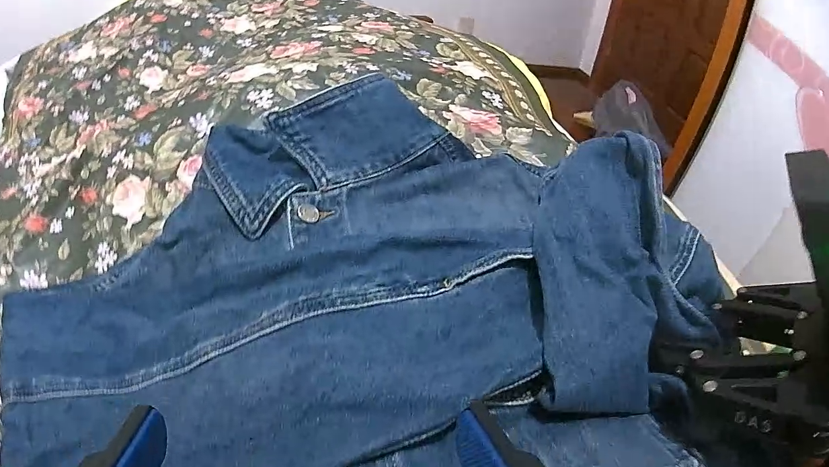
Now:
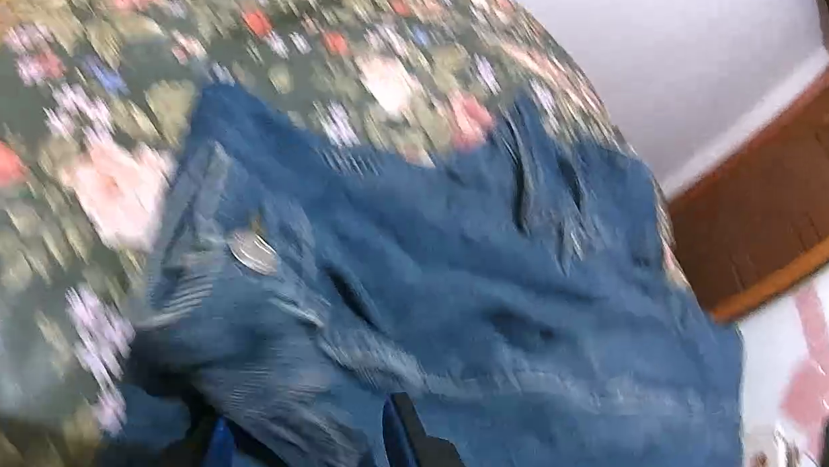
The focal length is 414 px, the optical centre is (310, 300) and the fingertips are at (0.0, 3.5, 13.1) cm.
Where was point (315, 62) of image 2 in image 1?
[81, 220]
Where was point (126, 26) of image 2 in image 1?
out of view
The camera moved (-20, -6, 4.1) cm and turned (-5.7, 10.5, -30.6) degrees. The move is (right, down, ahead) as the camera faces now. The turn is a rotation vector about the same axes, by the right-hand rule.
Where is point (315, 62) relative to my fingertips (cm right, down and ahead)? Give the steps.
In image 1: (81, 220)
Lens distortion: too large to triangulate
Depth ≈ 25.0 cm
Right of the camera ≈ 0.3 cm
Down from the camera ≈ -16.3 cm
Offset = (right, down, depth) - fingertips = (0.3, -16.3, 25.0) - (0.0, 3.5, 13.1) = (0.3, -19.8, 11.9) cm
Between the fingers? no
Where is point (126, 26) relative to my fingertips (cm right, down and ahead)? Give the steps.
In image 1: out of view, so can't triangulate
Depth ≈ 18.0 cm
Right of the camera ≈ -10.5 cm
Down from the camera ≈ -15.5 cm
Offset = (right, down, depth) - fingertips = (-10.5, -15.5, 18.0) - (0.0, 3.5, 13.1) = (-10.5, -19.0, 4.9) cm
Between the fingers? no
